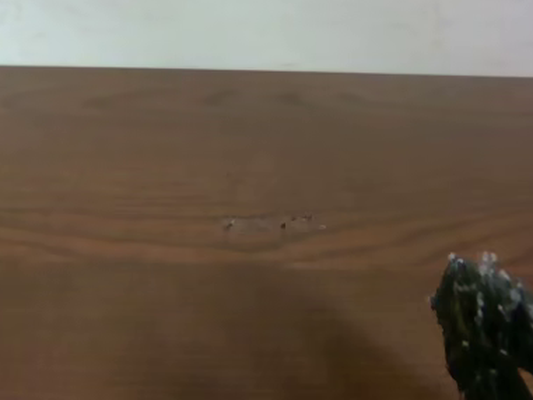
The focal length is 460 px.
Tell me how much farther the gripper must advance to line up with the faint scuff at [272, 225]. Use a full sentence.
Projected onto the approach axis, the distance from the fingertips to the faint scuff at [272, 225] comes to 22.7 centimetres.
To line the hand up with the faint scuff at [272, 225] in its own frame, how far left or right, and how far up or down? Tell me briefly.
You'd move 5.5 centimetres right and 13.4 centimetres down.
